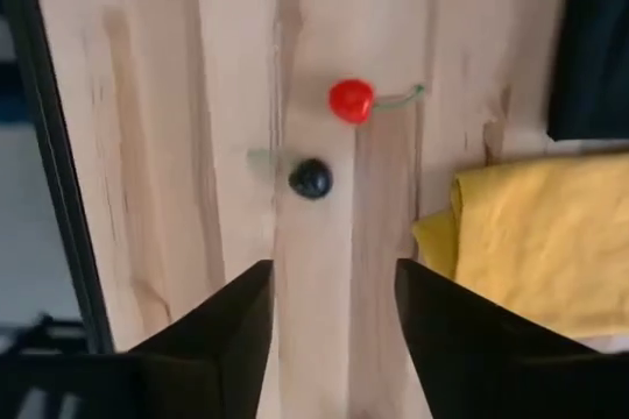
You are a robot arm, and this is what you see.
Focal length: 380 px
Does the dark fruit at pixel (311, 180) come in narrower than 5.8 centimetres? yes
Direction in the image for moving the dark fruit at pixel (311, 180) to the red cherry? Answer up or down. up
